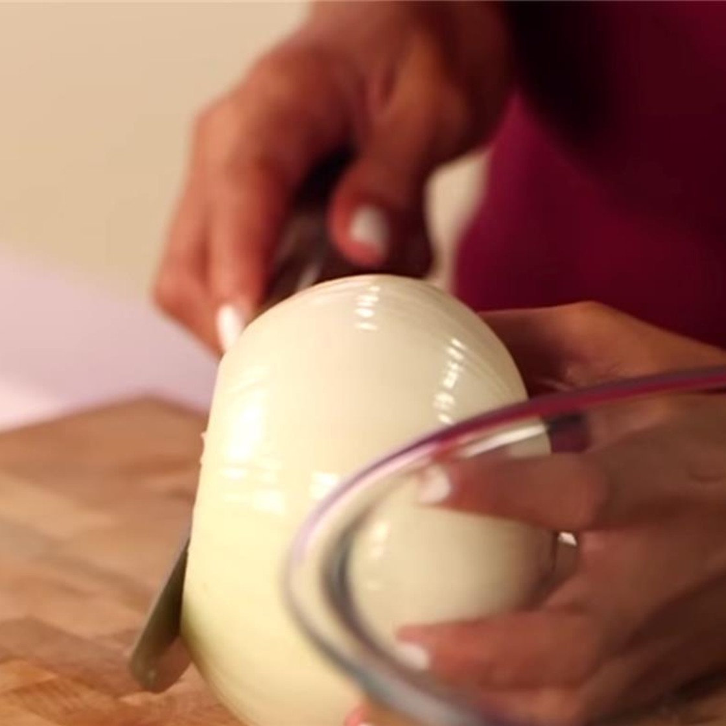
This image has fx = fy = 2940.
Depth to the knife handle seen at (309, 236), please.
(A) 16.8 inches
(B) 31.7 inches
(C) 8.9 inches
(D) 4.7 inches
B
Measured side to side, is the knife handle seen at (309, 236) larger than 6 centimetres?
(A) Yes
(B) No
B
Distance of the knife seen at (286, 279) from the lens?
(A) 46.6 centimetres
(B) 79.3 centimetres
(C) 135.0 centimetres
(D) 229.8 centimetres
B
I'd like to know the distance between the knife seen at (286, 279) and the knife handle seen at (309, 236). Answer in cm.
1.9 centimetres.
